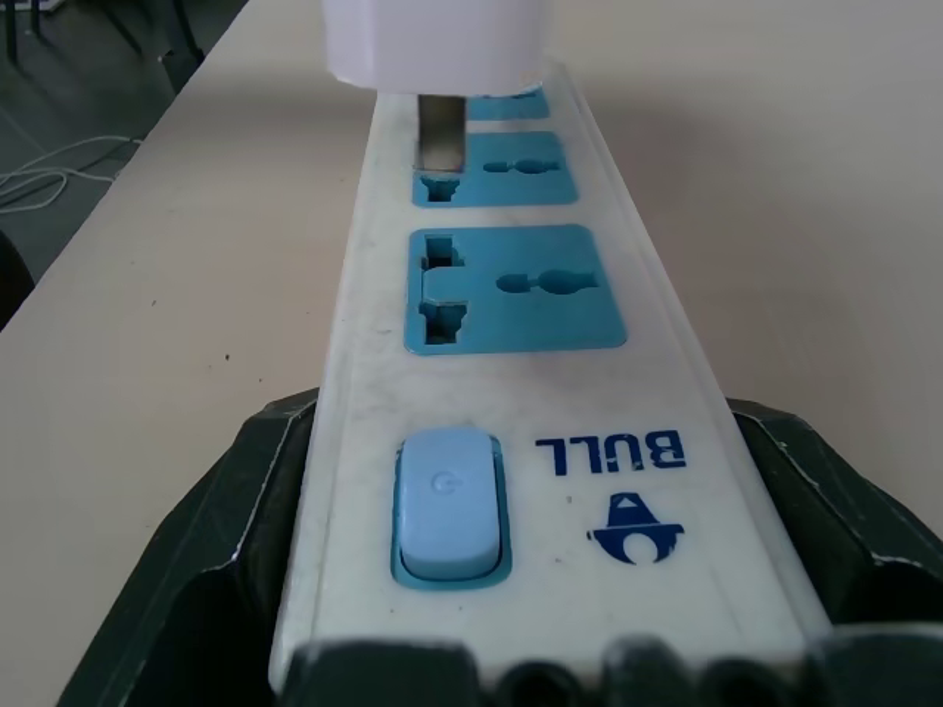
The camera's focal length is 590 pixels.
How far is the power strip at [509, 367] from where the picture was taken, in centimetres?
7.7
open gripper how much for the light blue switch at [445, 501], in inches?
0.4
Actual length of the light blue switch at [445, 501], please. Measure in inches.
0.7
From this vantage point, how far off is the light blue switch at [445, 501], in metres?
0.065
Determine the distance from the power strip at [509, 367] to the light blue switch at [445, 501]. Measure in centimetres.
2.1
